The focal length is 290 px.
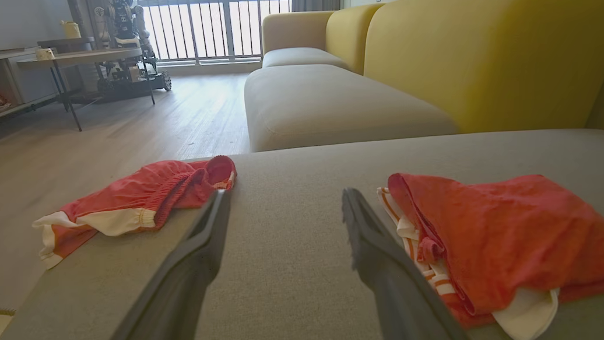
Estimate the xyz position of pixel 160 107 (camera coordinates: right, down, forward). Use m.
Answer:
(-1.189, -0.526, 2.286)

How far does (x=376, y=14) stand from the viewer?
4.961 feet

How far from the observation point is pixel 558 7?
2.143ft

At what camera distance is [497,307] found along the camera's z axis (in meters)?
0.234

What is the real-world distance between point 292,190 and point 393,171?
0.154m

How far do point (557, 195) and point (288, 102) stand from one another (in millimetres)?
735

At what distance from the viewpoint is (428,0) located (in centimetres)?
104.1

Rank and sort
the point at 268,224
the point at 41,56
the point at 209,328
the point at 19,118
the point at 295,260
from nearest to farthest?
the point at 209,328 < the point at 295,260 < the point at 268,224 < the point at 41,56 < the point at 19,118

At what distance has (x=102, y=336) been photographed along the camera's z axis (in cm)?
22.9

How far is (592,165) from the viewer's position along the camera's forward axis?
44.4 cm

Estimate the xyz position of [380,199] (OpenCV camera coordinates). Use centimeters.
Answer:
(9.5, 3.6, 36.2)

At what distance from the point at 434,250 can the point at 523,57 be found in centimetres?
70.4

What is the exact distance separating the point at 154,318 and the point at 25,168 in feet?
6.216

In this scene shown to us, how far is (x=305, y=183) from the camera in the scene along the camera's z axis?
1.357ft

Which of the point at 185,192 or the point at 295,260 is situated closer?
the point at 295,260

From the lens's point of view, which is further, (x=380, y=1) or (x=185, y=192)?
(x=380, y=1)

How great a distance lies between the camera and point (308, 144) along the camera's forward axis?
769mm
